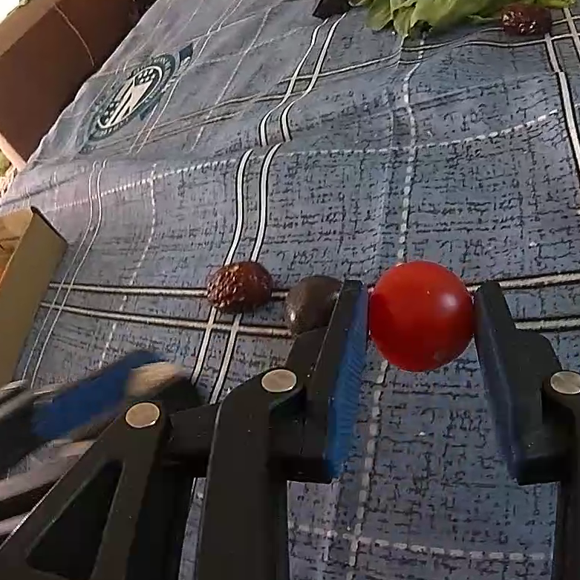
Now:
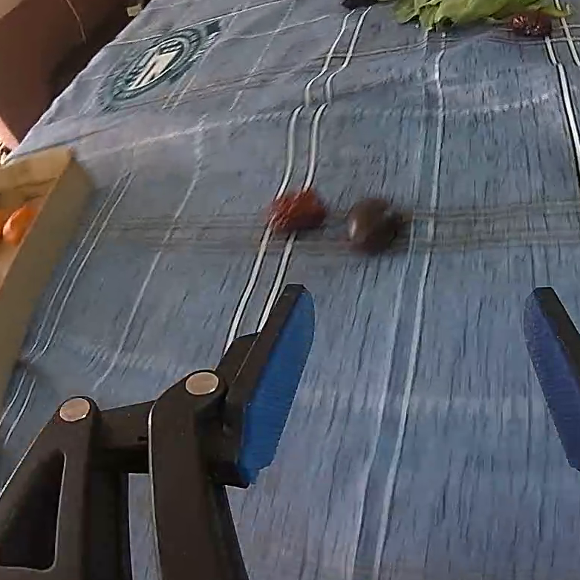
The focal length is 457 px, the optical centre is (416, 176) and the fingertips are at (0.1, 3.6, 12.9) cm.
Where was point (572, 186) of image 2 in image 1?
[579, 248]
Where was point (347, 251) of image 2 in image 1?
[295, 338]
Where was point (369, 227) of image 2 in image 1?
[313, 315]
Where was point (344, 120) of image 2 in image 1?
[298, 164]
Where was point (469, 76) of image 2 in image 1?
[446, 97]
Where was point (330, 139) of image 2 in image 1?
[282, 189]
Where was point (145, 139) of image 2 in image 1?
[105, 190]
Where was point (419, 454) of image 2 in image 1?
out of view
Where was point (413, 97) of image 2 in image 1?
[379, 129]
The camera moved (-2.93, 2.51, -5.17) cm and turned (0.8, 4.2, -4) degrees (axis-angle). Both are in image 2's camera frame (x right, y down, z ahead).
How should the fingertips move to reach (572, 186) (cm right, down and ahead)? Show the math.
Match in image 1: (579, 248)
Lens distortion: small
Without the rotation = (579, 248) rotated by (-0.8, -4.2, 4) degrees = (537, 263)
Shift in y = 263 − 186 = 77 px
Pixels from centre = 263 − 176 = 87 px
Depth = (focal length × move down − pixels from centre × move ahead) ÷ shift = (457 × 2.51 − 87 × (-5.17)) ÷ 77 = (1147.07 − (-449.79)) ÷ 77 = 1596.86 ÷ 77 = 20.7 cm
Right of the camera ≈ 7.4 cm
Down from the camera ≈ 0.5 cm
From the fingertips = (right, down, depth) − fingertips = (7.4, 0.5, 20.7) − (0.1, 3.6, 12.9) = (7.3, -3.1, 7.8) cm
Is that point where the fingertips would close? no
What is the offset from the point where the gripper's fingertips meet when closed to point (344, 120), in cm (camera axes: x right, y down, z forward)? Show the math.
Match in image 1: (298, 164)
Lens distortion: small
Without the rotation = (298, 164) rotated by (-0.8, -4.2, 4) degrees = (263, 161)
Shift in x = 263 − 344 = -81 px
Pixels from centre = 263 − 416 = -153 px
Depth = (focal length × move right − pixels from centre × move ahead) ÷ shift = (457 × (-2.93) − (-153) × (-5.17)) ÷ (-81) = (-1339.01 − 791.01) ÷ (-81) = -2130.02 ÷ (-81) = 26.3 cm
Right of the camera = (x − centre x) × depth ÷ focal length = (344 − 416) × 26.3 ÷ 457 = -4.1 cm
Down from the camera = (y − centre y) × depth ÷ focal length = (120 − 176) × 26.3 ÷ 457 = -3.2 cm
From the fingertips = (right, down, depth) − fingertips = (-4.1, -3.2, 26.3) − (0.1, 3.6, 12.9) = (-4.2, -6.8, 13.4) cm
Is that point where the fingertips would close? no
